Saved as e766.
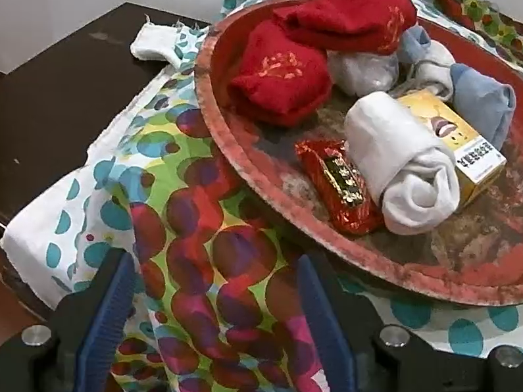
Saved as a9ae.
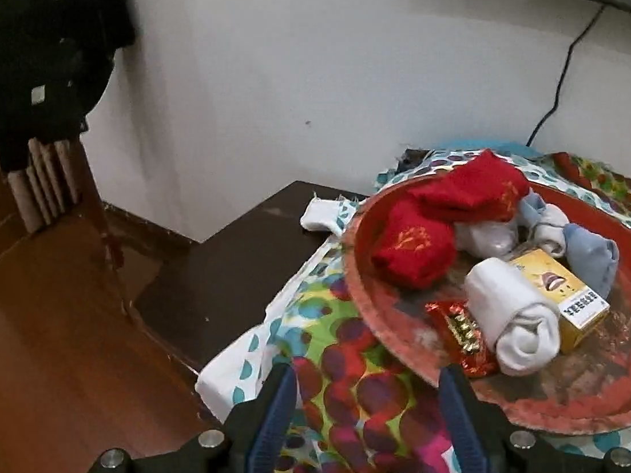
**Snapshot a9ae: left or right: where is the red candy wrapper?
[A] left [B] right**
B

